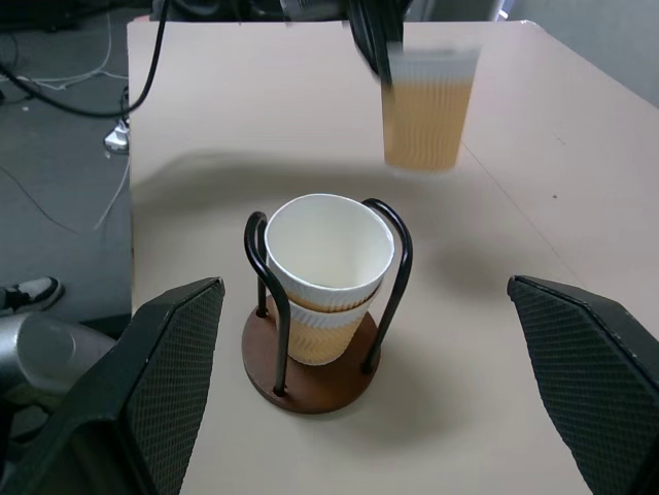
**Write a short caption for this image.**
Stacking paper cups on a tabletop

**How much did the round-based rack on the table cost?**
Can't tell from the photo.

**How far away does the spot at pixel (240, 171) sit from the point where this was shot?**
43.7 cm

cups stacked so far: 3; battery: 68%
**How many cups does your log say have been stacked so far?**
3 cups

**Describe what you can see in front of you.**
A pale table has a rack with a round brown base and black bent rods on it, with ribbed paper cups stacked inside. Beyond it, another ribbed cup is held up by a dark gripper, and my own black textured fingers show at the lower left and right. To the left of the table, the grey floor has some cables and a shoe on it.

